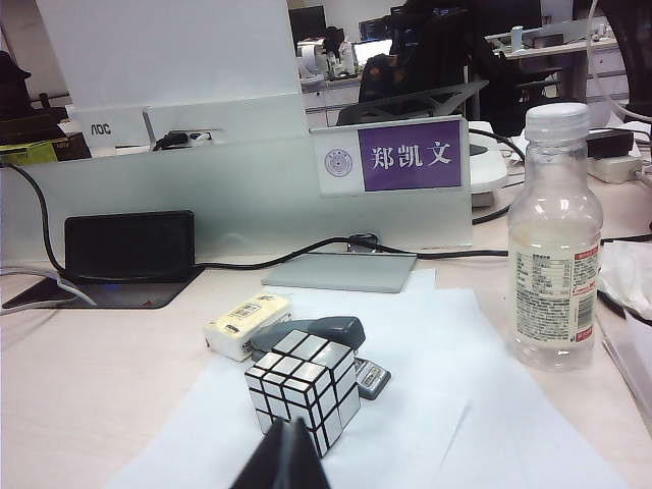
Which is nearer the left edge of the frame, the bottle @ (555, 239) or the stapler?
the stapler

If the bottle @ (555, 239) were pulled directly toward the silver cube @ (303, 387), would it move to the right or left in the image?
left

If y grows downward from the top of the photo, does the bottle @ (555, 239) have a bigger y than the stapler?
no

